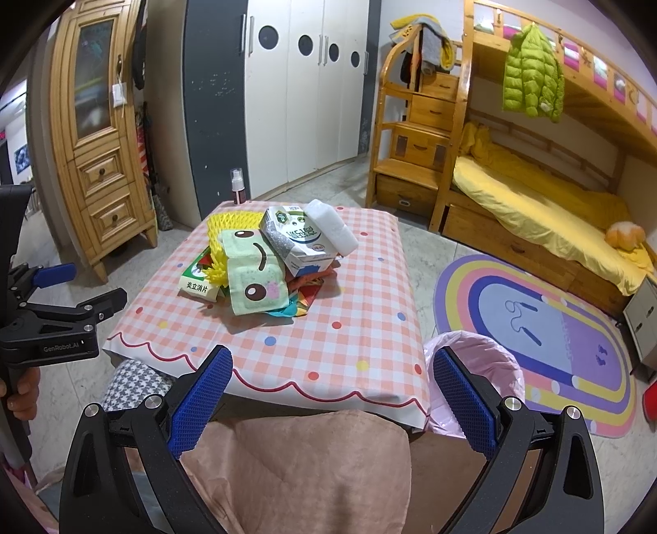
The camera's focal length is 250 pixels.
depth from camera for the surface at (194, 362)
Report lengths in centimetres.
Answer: It's roughly 26.7 cm from the lens.
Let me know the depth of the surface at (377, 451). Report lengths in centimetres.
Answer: Its depth is about 18.2 cm.
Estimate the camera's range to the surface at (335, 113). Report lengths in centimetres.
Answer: 181.7 cm.
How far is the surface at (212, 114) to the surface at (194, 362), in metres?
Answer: 1.223 m
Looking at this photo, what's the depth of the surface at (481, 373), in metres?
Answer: I'd estimate 0.514 m.
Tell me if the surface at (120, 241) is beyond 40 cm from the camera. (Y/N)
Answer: Y
